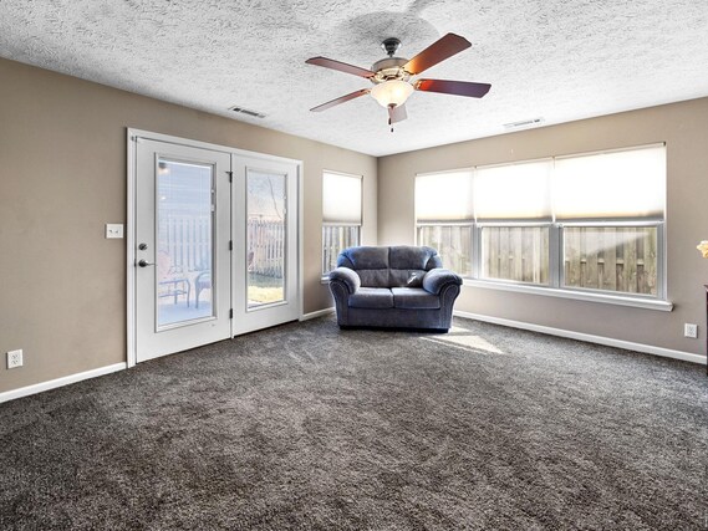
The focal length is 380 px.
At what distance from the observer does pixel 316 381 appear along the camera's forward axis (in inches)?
121

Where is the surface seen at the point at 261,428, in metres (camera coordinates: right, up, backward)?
(-0.58, -1.02, -2.33)

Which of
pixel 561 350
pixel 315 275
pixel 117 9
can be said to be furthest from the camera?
pixel 315 275

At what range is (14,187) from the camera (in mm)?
2647

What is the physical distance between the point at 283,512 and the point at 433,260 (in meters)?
4.00

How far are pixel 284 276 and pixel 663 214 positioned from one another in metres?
4.14

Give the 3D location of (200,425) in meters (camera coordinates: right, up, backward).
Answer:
(-0.97, -1.01, -2.34)

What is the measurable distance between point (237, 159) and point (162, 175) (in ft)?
2.89

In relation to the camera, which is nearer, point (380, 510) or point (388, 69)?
point (380, 510)

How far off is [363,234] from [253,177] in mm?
2214

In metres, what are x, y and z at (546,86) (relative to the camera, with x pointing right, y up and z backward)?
(1.66, 1.55, -3.33)

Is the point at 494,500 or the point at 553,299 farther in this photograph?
the point at 553,299

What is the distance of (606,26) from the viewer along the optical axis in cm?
241

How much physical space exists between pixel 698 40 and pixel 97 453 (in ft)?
14.7

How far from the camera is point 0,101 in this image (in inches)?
101

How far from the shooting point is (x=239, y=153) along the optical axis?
4.18 m

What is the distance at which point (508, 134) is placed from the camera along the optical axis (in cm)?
484

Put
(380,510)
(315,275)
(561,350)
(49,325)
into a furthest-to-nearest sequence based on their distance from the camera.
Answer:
(315,275) → (561,350) → (49,325) → (380,510)

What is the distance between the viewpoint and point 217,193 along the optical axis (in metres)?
3.95

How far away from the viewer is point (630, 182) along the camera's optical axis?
408cm

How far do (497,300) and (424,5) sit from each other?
3.79 meters

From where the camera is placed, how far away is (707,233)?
3.62 m

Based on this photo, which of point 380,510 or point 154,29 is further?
point 154,29
